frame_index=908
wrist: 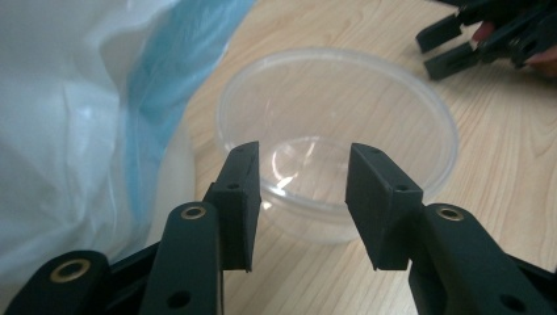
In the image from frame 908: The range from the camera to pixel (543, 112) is 25.3 cm.
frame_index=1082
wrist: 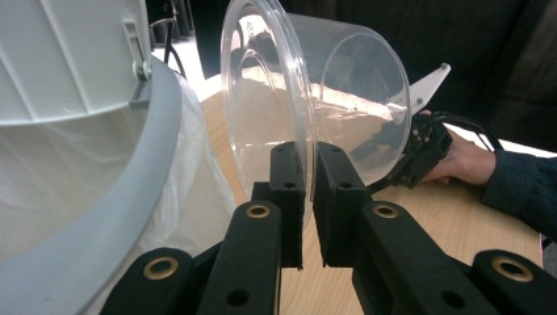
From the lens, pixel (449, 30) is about 106.4 cm away.
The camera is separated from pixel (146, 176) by 10.5 cm.
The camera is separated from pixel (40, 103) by 16.9 cm.
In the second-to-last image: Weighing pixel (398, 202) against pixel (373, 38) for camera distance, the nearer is pixel (398, 202).
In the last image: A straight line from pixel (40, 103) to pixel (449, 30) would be 127.2 cm long.
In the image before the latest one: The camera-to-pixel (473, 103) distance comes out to 26.0 cm.
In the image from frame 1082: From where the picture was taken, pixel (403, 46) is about 117.3 cm away.
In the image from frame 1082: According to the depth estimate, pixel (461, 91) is 115.8 cm from the camera.
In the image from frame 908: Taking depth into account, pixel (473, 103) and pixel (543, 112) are 5.8 cm apart.
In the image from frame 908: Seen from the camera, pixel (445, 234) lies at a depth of 6.3 cm.
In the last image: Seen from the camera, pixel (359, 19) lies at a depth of 120.8 cm.
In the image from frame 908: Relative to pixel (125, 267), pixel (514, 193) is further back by 13.3 cm.
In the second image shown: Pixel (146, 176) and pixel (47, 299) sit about 4.5 cm from each other.
